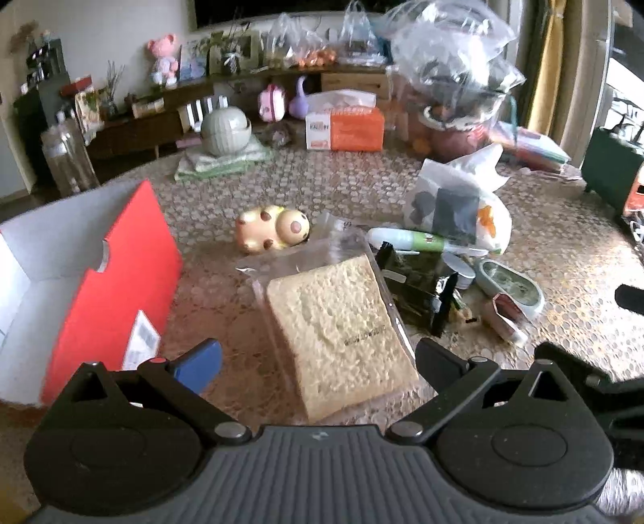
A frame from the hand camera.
[request] For a two-finger grasp, how wide is the bagged bread slice (cm)?
[reply] 7.2 centimeters
[request] how far between the orange tissue box near (354,128) and the red box near (117,237)
(Unit: cm)
[reply] 40.4 centimeters
[request] distance camera the bagged bread slice
(Unit: cm)
[reply] 19.4 centimeters
